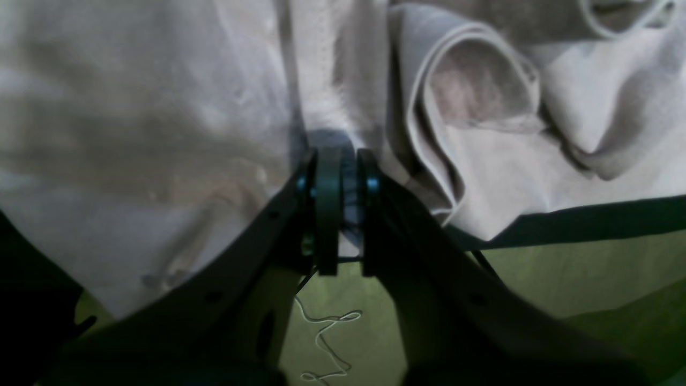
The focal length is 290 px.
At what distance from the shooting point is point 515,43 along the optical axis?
0.111m

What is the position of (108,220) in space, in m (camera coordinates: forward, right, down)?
(0.147, -0.118, 0.013)

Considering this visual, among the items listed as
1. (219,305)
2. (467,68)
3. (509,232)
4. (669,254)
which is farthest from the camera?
(669,254)

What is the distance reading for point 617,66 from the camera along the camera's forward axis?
12.0 centimetres

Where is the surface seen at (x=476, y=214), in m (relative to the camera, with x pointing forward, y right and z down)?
(0.136, 0.061, 0.010)

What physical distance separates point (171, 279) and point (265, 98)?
10.2 cm

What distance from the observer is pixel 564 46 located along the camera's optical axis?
4.46 inches

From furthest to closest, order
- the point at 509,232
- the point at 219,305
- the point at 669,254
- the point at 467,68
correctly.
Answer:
the point at 669,254 > the point at 509,232 > the point at 467,68 > the point at 219,305

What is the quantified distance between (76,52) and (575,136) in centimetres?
21.4

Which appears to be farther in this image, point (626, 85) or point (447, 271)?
point (626, 85)

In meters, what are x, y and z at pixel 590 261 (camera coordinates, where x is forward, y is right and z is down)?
(1.056, 0.892, 0.246)

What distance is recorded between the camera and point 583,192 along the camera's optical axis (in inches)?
5.68

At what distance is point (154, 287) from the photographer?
0.150 metres

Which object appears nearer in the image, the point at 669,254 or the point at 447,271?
the point at 447,271

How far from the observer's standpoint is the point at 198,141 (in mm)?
133

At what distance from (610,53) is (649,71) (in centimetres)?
2.1

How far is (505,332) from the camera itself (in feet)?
0.161

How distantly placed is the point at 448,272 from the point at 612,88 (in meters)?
0.126

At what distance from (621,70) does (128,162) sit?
0.723 ft

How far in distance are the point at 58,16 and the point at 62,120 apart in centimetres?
4.2

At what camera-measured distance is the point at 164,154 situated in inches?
5.32

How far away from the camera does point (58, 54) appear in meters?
0.117
